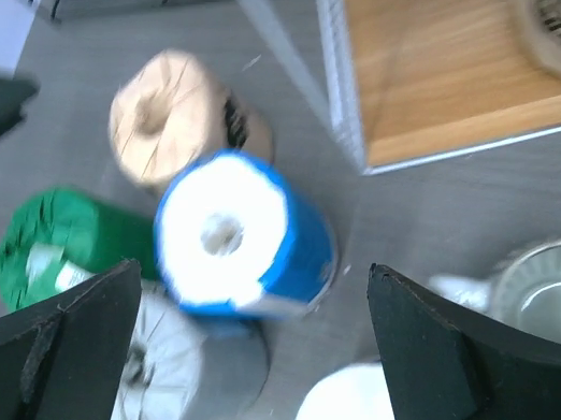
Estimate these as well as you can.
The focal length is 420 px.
Q1. After applying np.flipud to the image, which would appear lower, the blue-wrapped roll at pixel (235, 243) or the grey roll at pixel (166, 371)?
A1. The blue-wrapped roll

Q2. To grab the grey roll at pixel (166, 371), should the gripper move toward the right or left side of the image?
A2. Left

Q3. Scanning the image from left to right, is the blue-wrapped roll at pixel (235, 243) passed before the ribbed grey-white mug at pixel (547, 290)?
A3. Yes

Q4. To bring the ribbed grey-white mug at pixel (547, 290) horizontally closer to the grey roll at pixel (166, 371), is moving it rightward in the image the wrong way?
A4. Yes

Q5. Which is safer from a crop that removes the top part of the photo, the grey roll at pixel (166, 371) or the ribbed grey-white mug at pixel (547, 290)?
A5. The grey roll

